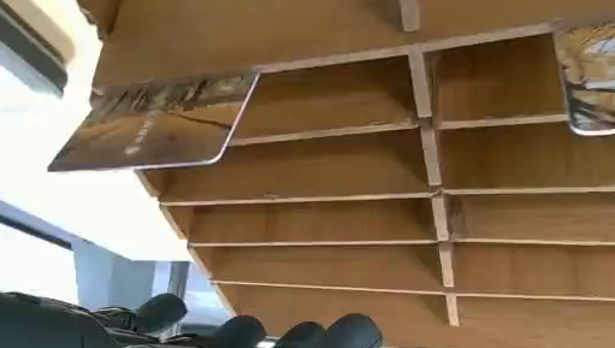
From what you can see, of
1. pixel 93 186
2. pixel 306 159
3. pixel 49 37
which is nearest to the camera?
pixel 306 159

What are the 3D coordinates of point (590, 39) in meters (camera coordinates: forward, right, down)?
(0.117, 0.058, -0.028)

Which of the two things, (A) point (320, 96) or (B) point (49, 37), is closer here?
(A) point (320, 96)

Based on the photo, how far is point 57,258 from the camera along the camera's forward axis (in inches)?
140.01

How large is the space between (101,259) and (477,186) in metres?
1.47

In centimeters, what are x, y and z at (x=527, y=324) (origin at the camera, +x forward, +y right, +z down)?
(20.8, 8.4, 5.8)

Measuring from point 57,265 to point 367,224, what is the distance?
3874 mm

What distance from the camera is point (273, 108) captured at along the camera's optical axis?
165mm

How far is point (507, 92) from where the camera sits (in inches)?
5.68

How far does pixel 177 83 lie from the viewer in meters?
0.15

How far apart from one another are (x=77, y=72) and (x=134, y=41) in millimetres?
164

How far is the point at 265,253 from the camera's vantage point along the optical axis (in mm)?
221

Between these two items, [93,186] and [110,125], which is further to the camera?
[93,186]

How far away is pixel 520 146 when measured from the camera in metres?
0.16

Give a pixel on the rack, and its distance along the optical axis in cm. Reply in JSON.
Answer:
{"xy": [578, 261], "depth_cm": 18.8}

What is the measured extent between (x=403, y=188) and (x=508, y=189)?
3.0 cm

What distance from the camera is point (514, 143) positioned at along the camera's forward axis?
163 millimetres

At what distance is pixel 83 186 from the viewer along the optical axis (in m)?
0.48
